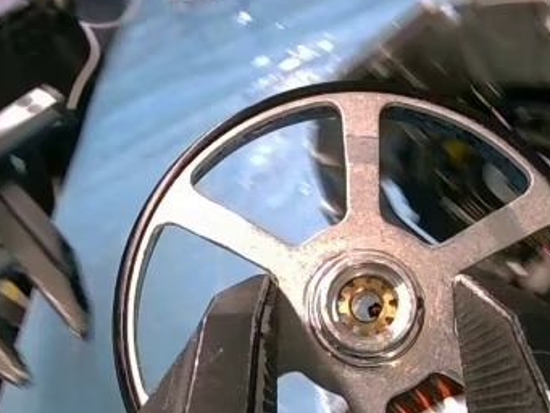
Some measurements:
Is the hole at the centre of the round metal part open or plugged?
The hole at the centre appears to be open, with a brass-coloured ring inside it.
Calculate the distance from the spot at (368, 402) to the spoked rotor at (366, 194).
3cm.
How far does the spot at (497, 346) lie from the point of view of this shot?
8cm.
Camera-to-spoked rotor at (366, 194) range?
10cm.
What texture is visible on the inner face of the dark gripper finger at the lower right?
Fine parallel ridges
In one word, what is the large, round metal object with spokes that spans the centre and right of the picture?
Wheel
